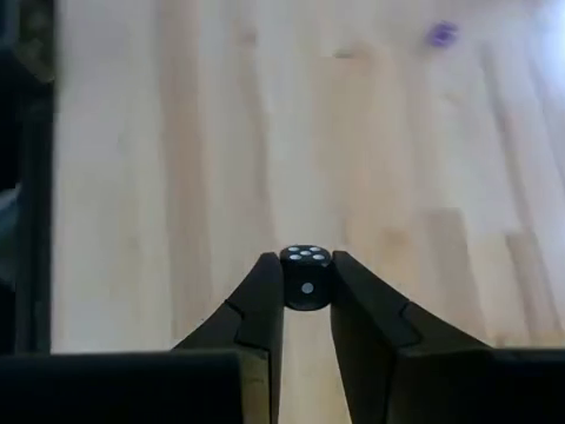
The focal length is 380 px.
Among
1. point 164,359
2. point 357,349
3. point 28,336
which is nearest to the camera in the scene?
point 164,359

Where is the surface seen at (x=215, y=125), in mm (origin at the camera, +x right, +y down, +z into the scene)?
(-46, -60, 267)

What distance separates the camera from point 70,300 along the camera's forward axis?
0.760 ft

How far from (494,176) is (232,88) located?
0.667 feet

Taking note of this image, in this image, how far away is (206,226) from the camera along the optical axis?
0.25 m

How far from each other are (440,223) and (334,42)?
15.6cm

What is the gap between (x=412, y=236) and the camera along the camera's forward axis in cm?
26.7

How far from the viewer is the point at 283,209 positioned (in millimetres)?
260

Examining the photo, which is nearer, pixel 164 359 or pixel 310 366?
pixel 164 359

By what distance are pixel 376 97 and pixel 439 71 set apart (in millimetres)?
59

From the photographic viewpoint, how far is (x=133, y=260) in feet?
0.79

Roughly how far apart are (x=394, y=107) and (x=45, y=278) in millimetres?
264

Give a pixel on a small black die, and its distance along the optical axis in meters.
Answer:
(305,279), 0.100 meters

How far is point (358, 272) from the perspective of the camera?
0.09m

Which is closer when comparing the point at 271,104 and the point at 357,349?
the point at 357,349

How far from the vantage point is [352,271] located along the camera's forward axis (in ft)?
0.31

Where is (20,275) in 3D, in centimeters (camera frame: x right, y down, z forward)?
(-16.0, 3.9, 23.1)

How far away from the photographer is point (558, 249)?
0.28m
